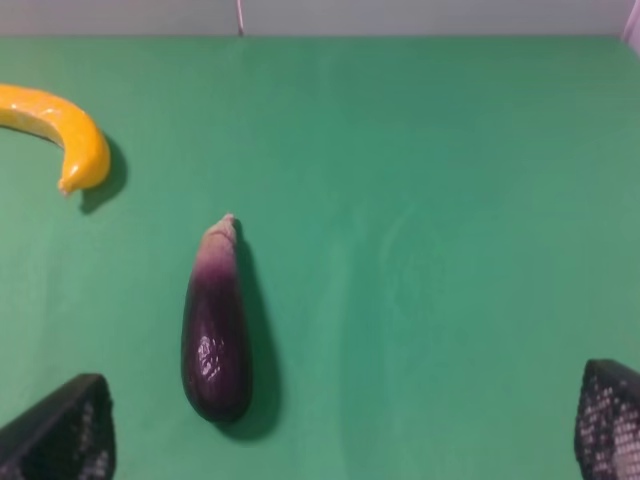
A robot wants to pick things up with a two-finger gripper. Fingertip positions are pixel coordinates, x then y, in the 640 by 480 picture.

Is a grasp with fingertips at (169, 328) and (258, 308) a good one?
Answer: Yes

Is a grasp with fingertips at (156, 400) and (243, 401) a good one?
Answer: No

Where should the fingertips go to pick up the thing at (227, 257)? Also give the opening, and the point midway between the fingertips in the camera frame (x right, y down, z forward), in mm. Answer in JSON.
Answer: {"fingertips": [[172, 311], [258, 301]], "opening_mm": 57, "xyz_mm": [-68, 41, 405]}

